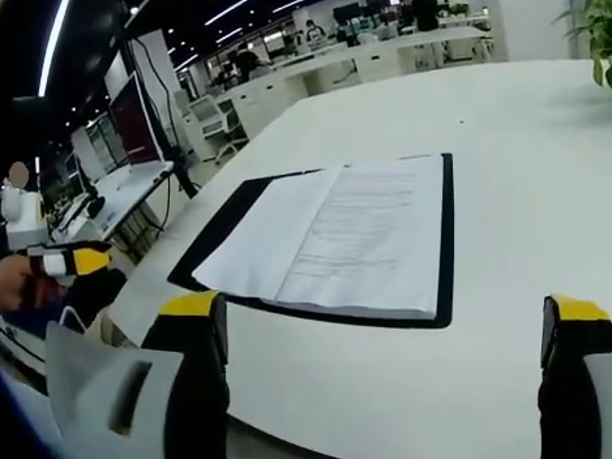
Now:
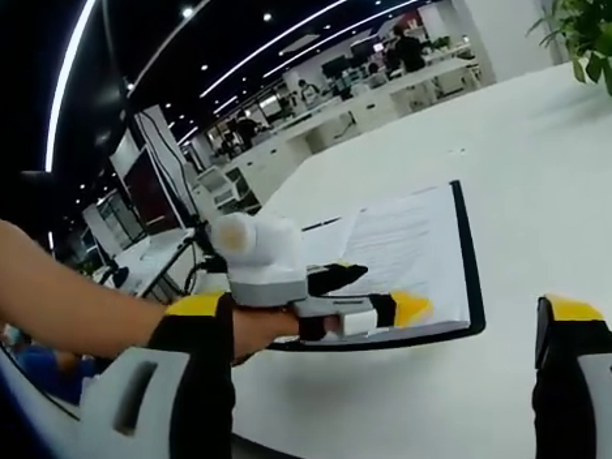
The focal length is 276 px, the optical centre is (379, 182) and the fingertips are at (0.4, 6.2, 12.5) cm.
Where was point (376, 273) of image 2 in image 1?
[348, 239]
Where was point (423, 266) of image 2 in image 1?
[397, 242]
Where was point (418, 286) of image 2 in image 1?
[388, 263]
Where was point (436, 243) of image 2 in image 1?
[416, 217]
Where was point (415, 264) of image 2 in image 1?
[390, 237]
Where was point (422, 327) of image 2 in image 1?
[384, 311]
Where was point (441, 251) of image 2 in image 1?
[420, 227]
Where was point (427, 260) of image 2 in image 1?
[403, 235]
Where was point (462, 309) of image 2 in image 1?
[429, 298]
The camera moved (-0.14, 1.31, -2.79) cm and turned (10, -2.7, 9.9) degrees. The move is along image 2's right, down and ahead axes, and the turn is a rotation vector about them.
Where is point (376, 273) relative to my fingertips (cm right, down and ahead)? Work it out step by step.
Match in image 1: (348, 239)
Lens distortion: too large to triangulate
Estimated depth ~ 36.2 cm
Right of the camera ~ -0.4 cm
Down from the camera ~ 12.4 cm
Offset = (right, down, depth) - fingertips = (-0.4, 12.4, 36.2) - (0.4, 6.2, 12.5) = (-0.8, 6.2, 23.7) cm
Is that point where the fingertips would close? no
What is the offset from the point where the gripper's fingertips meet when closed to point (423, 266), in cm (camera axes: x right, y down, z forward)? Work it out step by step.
Match in image 1: (397, 242)
Lens distortion: too large to triangulate
Estimated depth ~ 33.1 cm
Right of the camera ~ 5.5 cm
Down from the camera ~ 10.6 cm
Offset = (right, down, depth) - fingertips = (5.5, 10.6, 33.1) - (0.4, 6.2, 12.5) = (5.1, 4.4, 20.6) cm
Is that point where the fingertips would close? no
